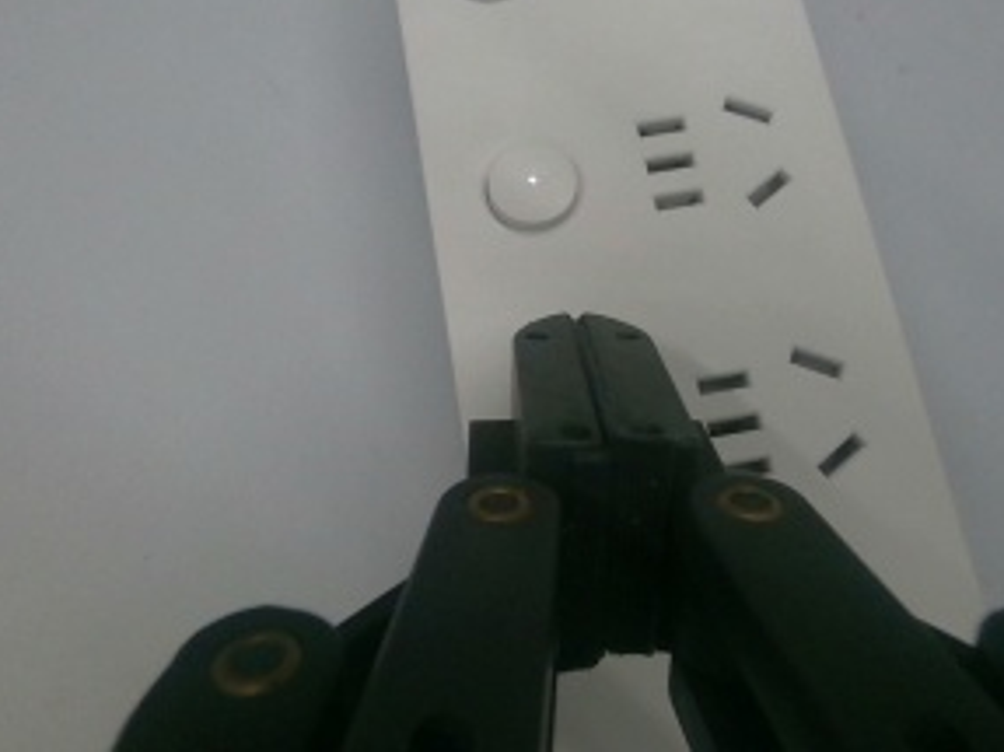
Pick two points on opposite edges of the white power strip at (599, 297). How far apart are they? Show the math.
Actual size ≈ 6.5 cm
Endpoints: (452, 341), (865, 218)
Size in pixels = √((865 − 452)² + (341 − 218)²) = 431 px
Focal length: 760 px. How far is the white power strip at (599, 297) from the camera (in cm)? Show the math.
Depth = focal length × actual size ÷ size in pixels = 760 × 6.5 ÷ 431 = 11.5 cm
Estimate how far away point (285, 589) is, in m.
0.14
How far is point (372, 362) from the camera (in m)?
0.14
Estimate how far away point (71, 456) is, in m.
0.14
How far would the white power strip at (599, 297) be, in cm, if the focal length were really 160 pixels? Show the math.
Depth = focal length × actual size ÷ size in pixels = 160 × 6.5 ÷ 431 = 2.4 cm
